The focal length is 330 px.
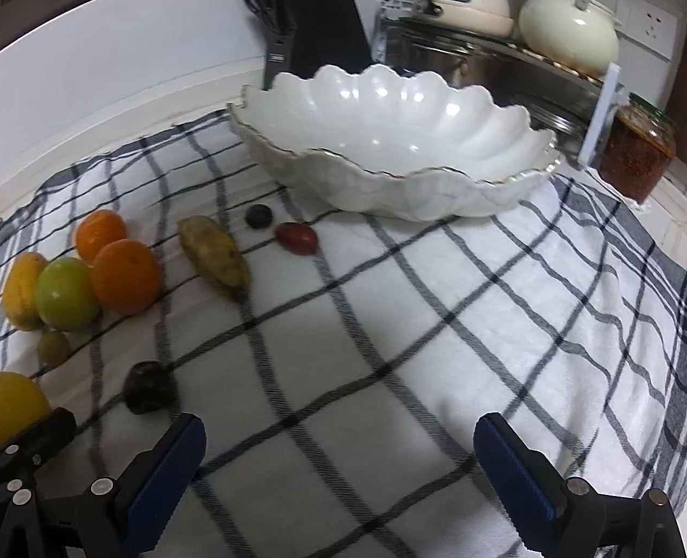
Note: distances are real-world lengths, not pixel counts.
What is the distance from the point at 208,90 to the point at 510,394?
552mm

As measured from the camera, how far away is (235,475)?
124 mm

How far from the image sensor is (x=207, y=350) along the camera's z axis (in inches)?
6.55

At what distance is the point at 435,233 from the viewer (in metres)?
0.235

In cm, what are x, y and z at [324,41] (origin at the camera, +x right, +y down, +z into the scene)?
(-2.6, -34.3, 38.6)

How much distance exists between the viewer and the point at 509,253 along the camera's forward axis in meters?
0.226

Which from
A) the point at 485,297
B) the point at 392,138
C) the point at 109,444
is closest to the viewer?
the point at 109,444

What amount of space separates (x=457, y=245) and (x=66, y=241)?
1.127 ft

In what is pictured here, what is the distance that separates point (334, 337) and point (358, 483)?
0.252 feet

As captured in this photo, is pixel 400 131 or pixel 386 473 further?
pixel 400 131

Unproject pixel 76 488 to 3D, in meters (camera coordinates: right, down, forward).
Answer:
(-0.141, 0.104, 0.104)

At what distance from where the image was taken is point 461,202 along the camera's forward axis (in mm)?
187

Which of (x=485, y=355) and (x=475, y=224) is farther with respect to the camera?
(x=475, y=224)

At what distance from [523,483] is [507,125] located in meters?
0.338

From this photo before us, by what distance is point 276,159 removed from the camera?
199 mm

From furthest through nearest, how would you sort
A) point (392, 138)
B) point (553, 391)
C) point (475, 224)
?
point (392, 138) > point (475, 224) > point (553, 391)

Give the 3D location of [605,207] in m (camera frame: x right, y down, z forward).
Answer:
(0.281, -0.088, 0.273)

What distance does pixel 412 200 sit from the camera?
0.610ft

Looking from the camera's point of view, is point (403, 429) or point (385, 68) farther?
point (385, 68)

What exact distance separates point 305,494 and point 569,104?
2.221 ft

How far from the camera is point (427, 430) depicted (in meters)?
0.141

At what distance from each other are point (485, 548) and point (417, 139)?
0.359m

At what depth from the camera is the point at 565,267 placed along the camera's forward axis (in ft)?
0.725
